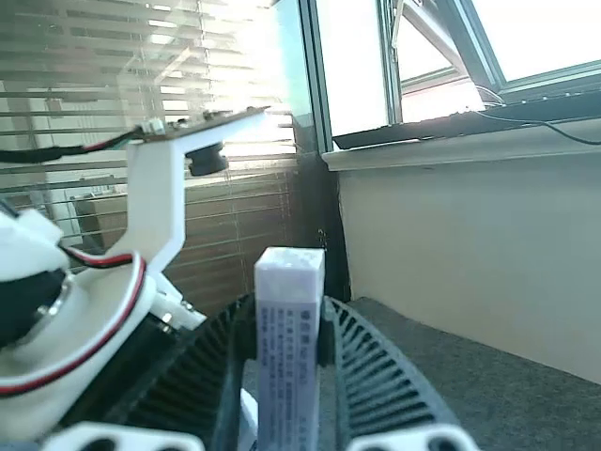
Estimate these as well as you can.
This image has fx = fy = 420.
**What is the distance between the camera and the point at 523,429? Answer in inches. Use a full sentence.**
The point at 523,429 is at a depth of 15.2 in.

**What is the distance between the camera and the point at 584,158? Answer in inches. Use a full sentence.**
The point at 584,158 is at a depth of 15.8 in.

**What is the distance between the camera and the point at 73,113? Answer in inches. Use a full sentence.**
The point at 73,113 is at a depth of 22.5 in.

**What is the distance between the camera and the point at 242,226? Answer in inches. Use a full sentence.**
The point at 242,226 is at a depth of 28.1 in.

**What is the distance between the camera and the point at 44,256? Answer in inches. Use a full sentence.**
The point at 44,256 is at a depth of 4.2 in.

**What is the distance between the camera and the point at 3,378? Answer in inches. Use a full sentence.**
The point at 3,378 is at a depth of 3.7 in.

